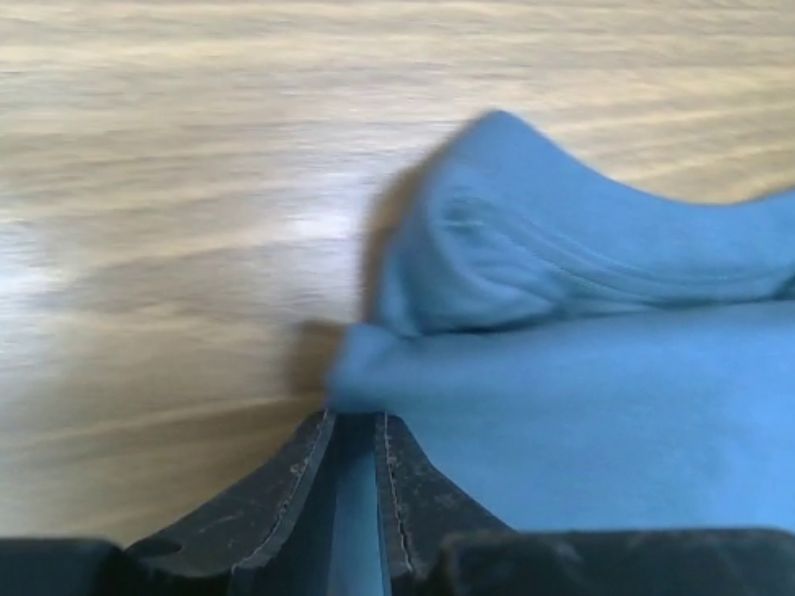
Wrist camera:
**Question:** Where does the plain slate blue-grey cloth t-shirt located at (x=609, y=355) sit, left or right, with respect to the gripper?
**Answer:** Right.

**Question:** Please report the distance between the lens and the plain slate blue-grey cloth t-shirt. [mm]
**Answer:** About 169 mm.

